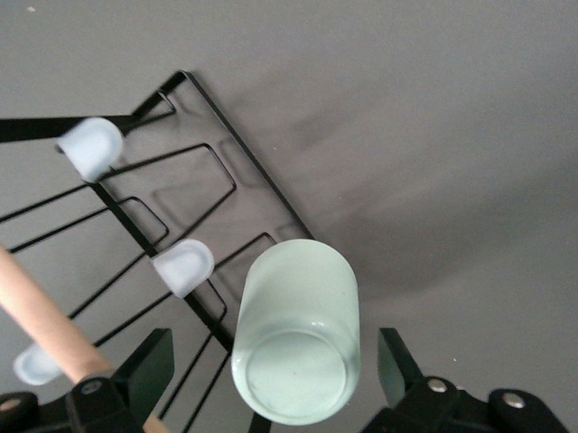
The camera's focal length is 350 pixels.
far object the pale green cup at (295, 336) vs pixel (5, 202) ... Pixel (5, 202).
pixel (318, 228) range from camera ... 11.8 inches.
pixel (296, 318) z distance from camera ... 6.1 inches.
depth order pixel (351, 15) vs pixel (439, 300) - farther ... Pixel (439, 300).
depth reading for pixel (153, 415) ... 6.1 inches.
